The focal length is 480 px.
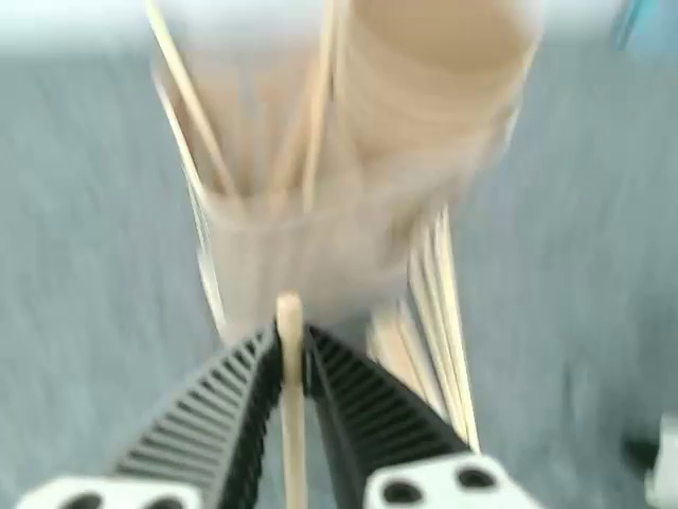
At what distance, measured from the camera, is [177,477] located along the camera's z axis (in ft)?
0.252

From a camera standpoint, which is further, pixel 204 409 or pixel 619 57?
pixel 619 57

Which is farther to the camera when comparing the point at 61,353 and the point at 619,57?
the point at 619,57

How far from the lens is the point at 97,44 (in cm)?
37.3

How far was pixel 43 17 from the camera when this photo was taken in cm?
38.2

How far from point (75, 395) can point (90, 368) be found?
0.63 inches

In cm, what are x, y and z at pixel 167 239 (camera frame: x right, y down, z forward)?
(-11.1, -1.3, 31.4)

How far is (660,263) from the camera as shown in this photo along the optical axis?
335mm

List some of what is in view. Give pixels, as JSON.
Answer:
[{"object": "basket", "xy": [319, 256]}]

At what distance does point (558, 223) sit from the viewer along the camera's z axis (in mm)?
338

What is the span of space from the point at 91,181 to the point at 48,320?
9.7cm

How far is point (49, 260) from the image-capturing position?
0.303m

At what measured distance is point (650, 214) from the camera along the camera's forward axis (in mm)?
348

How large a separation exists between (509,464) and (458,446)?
0.232 metres

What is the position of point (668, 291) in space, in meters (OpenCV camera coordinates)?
(0.232, 0.022, 0.335)

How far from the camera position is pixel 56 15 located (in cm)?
38.4
